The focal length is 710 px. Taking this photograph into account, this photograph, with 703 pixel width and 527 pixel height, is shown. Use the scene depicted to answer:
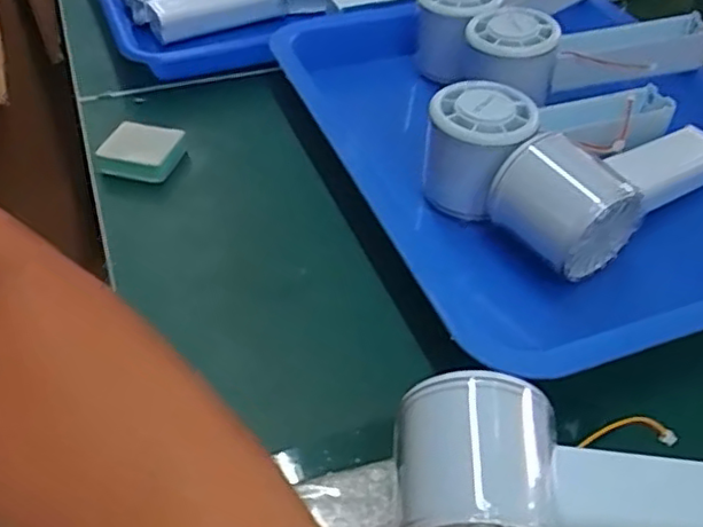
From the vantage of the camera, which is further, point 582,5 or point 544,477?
point 582,5

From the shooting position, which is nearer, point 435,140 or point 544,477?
point 544,477

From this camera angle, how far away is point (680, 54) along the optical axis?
0.46 metres

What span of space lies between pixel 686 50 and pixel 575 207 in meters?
0.19

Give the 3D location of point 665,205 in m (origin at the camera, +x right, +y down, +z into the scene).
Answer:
(0.175, -0.032, 0.394)

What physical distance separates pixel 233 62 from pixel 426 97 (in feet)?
0.46

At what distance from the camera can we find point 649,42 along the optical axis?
452 millimetres

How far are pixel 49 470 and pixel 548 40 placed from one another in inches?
14.26

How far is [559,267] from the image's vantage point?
0.36 meters

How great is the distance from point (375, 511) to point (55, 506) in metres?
0.12

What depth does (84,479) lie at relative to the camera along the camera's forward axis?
0.21 meters

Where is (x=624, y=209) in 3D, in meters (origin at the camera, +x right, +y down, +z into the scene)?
(0.131, -0.026, 0.340)

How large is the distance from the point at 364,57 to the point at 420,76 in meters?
0.05

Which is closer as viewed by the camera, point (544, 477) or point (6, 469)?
point (6, 469)

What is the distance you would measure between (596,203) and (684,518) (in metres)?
0.15

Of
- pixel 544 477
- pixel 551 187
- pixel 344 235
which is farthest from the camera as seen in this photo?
pixel 344 235

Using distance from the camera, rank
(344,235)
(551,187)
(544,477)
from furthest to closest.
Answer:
(344,235), (551,187), (544,477)

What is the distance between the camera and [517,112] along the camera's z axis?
36.9cm

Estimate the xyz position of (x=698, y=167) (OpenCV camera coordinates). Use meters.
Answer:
(0.202, -0.056, 0.411)

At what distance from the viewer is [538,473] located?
251 millimetres

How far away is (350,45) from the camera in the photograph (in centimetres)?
52.8

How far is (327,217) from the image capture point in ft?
1.35

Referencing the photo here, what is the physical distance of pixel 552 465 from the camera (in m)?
0.25
